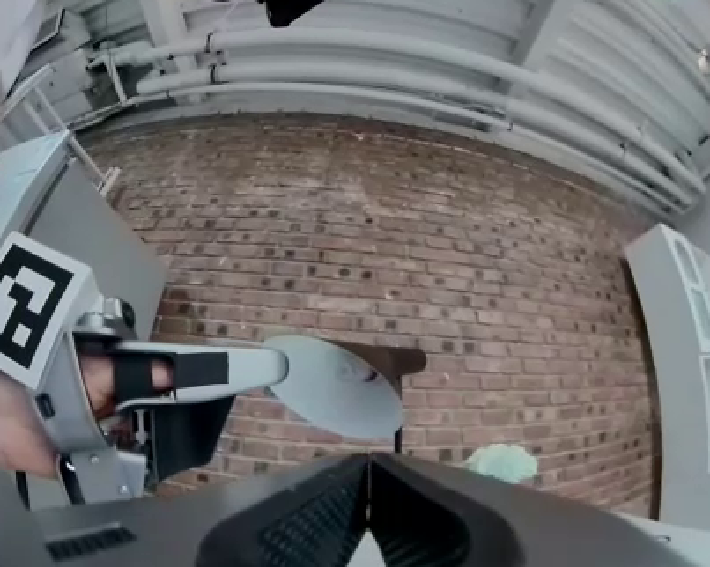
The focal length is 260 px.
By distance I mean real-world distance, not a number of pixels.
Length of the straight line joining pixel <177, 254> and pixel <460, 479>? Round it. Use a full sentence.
Going straight from pixel <177, 254> to pixel <460, 479> covers 113 cm.
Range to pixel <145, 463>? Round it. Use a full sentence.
Pixel <145, 463> has a depth from the camera of 11 cm.
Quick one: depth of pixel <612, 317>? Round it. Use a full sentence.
The z-distance from the camera to pixel <612, 317> is 95 cm.
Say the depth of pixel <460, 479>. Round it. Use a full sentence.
The camera sees pixel <460, 479> at a depth of 7 cm.
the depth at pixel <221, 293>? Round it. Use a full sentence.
The camera sees pixel <221, 293> at a depth of 87 cm.
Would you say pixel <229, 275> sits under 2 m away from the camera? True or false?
True
